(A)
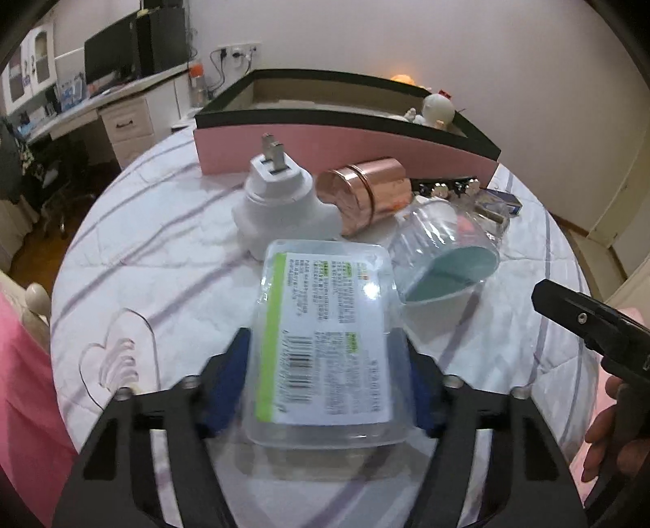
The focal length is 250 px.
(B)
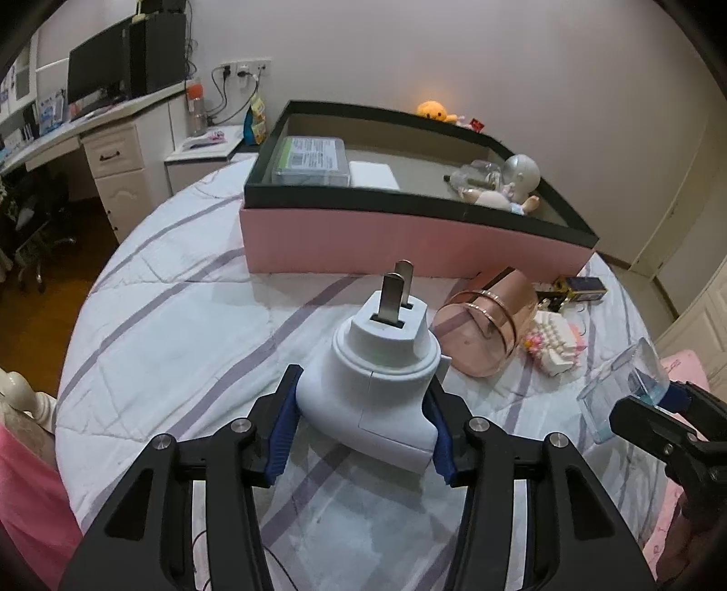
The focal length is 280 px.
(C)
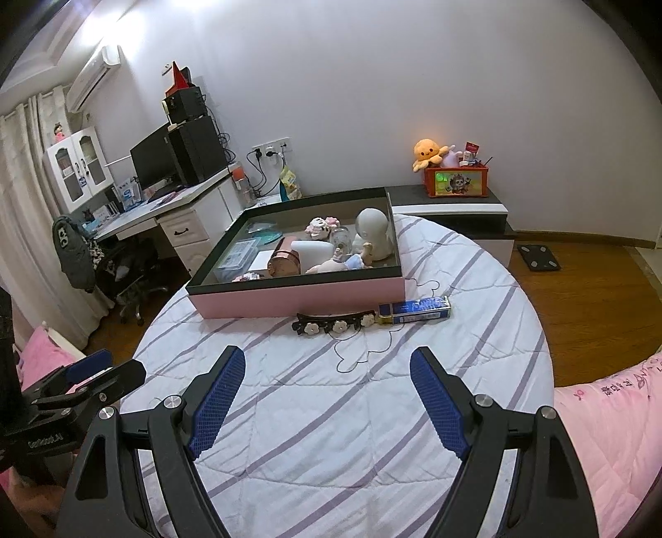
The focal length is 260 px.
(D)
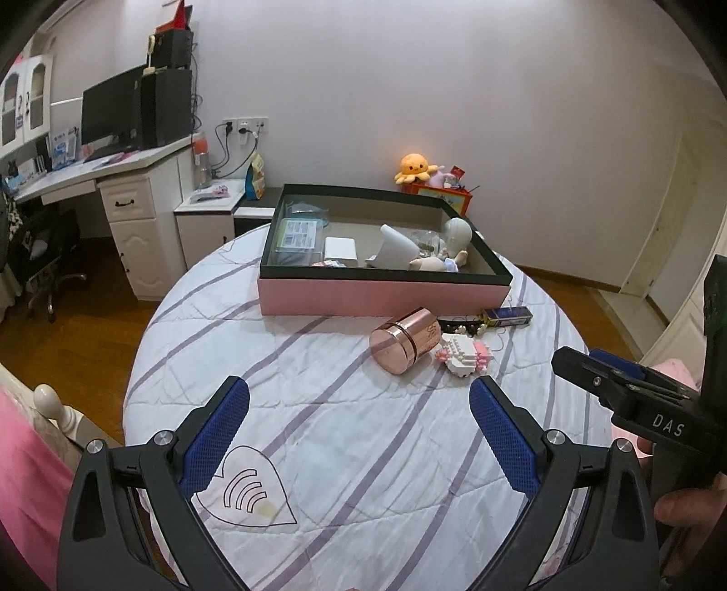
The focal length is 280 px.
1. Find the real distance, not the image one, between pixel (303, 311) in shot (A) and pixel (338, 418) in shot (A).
0.04 m
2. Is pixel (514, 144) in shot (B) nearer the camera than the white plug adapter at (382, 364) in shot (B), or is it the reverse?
the white plug adapter at (382, 364) in shot (B)
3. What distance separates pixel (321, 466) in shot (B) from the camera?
0.10 m
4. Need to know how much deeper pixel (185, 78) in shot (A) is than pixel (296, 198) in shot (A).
0.76 m
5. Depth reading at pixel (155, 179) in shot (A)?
0.19 m
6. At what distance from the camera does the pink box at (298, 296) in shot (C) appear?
0.29 m
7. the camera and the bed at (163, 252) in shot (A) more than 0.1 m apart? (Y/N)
Y
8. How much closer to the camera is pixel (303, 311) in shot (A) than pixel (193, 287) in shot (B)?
0.05 m
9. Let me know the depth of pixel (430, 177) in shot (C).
1.10 m
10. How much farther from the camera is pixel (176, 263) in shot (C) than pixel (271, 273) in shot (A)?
2.02 m
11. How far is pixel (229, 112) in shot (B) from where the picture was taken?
1.03 m
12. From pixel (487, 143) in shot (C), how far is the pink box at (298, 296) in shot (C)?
1.45 m
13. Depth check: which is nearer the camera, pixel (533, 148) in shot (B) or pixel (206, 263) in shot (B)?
pixel (206, 263) in shot (B)
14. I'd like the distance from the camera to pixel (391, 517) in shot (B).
0.09 m
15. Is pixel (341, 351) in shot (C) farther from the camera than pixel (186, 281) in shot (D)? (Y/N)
N
